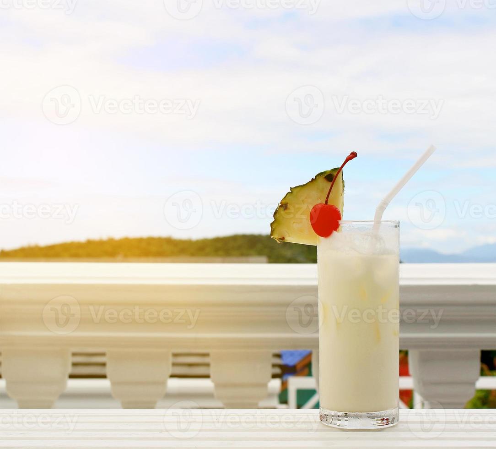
How long is the maraschino cherry, as best you can tell? [inches] No need to be exact. Don't use digits.
three inches
What width must the gripper clear to close on the pina colada drink near (352, 297)? [inches] No need to be exact. Don't use digits.
two inches
real length of the glass base? [inches] No need to be exact. Don't use digits.
two inches
Roughly how long would you say the pina colada drink near (352, 297) is? [inches] No need to be exact. Don't use digits.
eight inches
From where this photo was taken, how far away is the glass base? [inches] No need to be exact. Don't use digits.
twenty-three inches
Camera-to-white drinking straw range? [inches] No need to be exact. Don't use digits.
twenty-three inches
I'd like the distance from the camera to the maraschino cherry. [inches] No need to be exact. Don't use digits.
twenty-three inches
